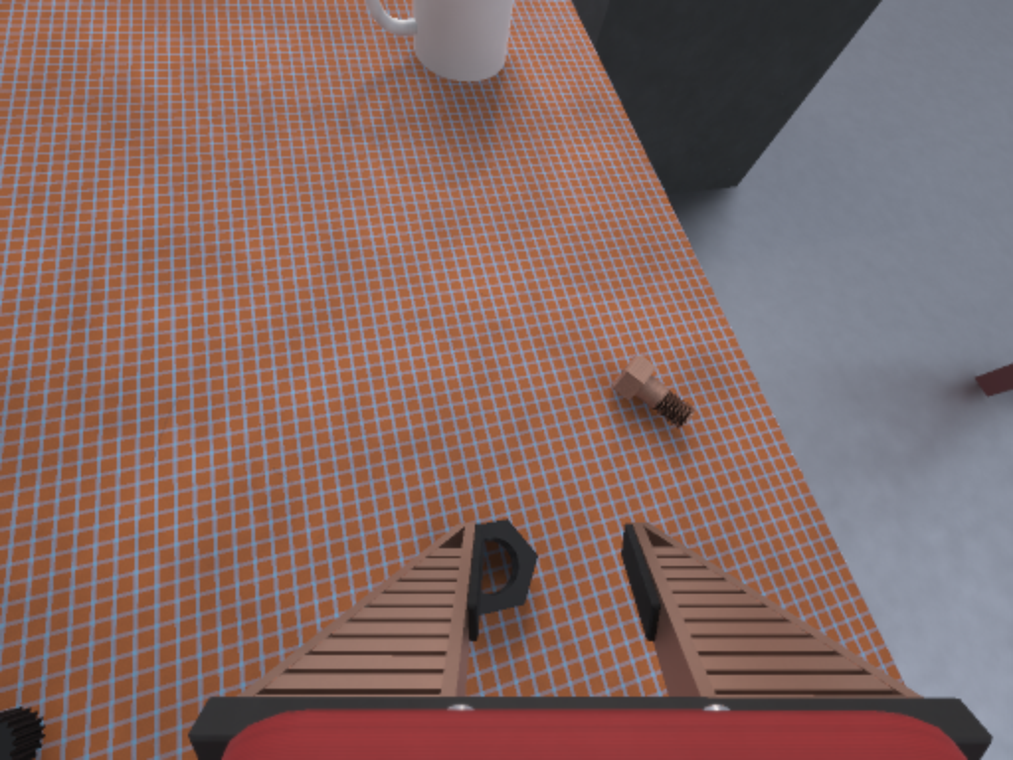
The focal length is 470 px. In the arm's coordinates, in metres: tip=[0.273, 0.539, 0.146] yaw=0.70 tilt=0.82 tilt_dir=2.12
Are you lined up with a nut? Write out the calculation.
Nut: at (521, 567)
Going straight down, the gripper lands at: (488, 560)
Gap right in the image ≈ 0.013 m
Gap up in the image ≈ -0.003 m
Image right, in the arm's axes = (cos(yaw), sin(yaw)) = (cos(0.70), sin(0.70)) = (0.765, 0.644)
Image up, in the arm's axes = (-sin(yaw), cos(yaw)) = (-0.644, 0.765)
Move = gap right × image right + gap up × image up = 0.013 × (0.765, 0.644) + (-0.003) × (-0.644, 0.765) = (0.012, 0.006) m
Target = tip + move = (0.273, 0.539) + (0.012, 0.006) = (0.285, 0.545) m
Length of the move = √(0.012² + 0.006²) = 0.013 m
Lined up (within 0.02 m)? 0.013 < 0.02, so yes
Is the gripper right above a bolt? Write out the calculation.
Bolt: at (651, 390)
Going straight down, the gripper lands at: (488, 560)
Gap right in the image ≈ 0.091 m
Gap up in the image ≈ 0.091 m
Image right, in the arm's axes = (cos(yaw), sin(yaw)) = (cos(0.70), sin(0.70)) = (0.765, 0.644)
Image up, in the arm's axes = (-sin(yaw), cos(yaw)) = (-0.644, 0.765)
Move = gap right × image right + gap up × image up = 0.091 × (0.765, 0.644) + 0.091 × (-0.644, 0.765) = (0.011, 0.128) m
Target = tip + move = (0.273, 0.539) + (0.011, 0.128) = (0.284, 0.667) m
Length of the move = √(0.011² + 0.128²) = 0.128 m
Lined up (within 0.02 m)? 0.128 ≥ 0.02, so no
